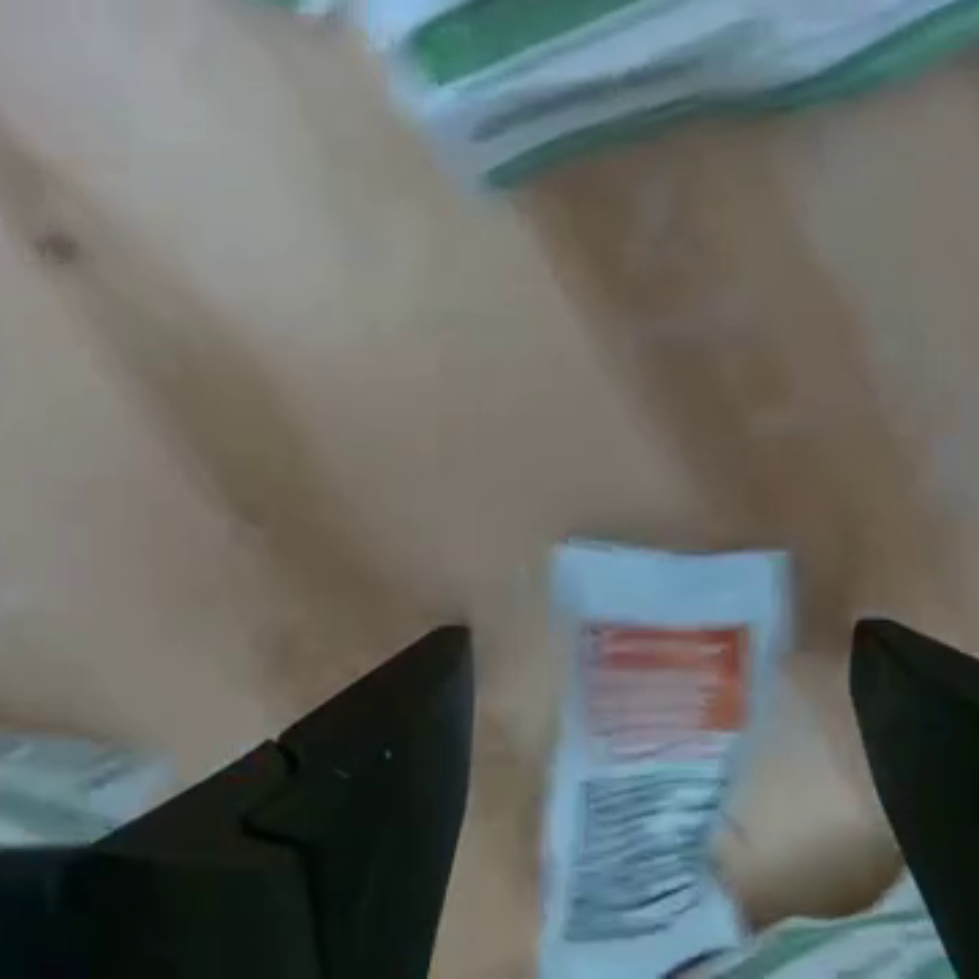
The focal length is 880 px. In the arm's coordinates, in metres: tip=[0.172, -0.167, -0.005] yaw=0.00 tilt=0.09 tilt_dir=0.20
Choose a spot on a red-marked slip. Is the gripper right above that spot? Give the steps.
Red-marked slip: pixel (648, 749)
Going straight down, the gripper lands at: (657, 651)
Offset right in the image ≈ -0.001 m
Offset up in the image ≈ -0.013 m
Image right, in the arm's axes = (cos(yaw), sin(yaw)) = (cos(0.00), sin(0.00)) = (1.000, 0.000)
Image up, in the arm's axes = (-sin(yaw), cos(yaw)) = (0.000, 1.000)
Move = offset right · image right + offset up · image up = -0.001 · (1.000, 0.000) + (-0.013) · (0.000, 1.000) = (-0.001, -0.013) m
Goal = tip + move = (0.172, -0.167) + (-0.001, -0.013) = (0.171, -0.180) m
Length of the move = √((-0.001)² + (-0.013)²) = 0.013 m
Lined up (within 0.02 m)? 0.013 < 0.02, so yes
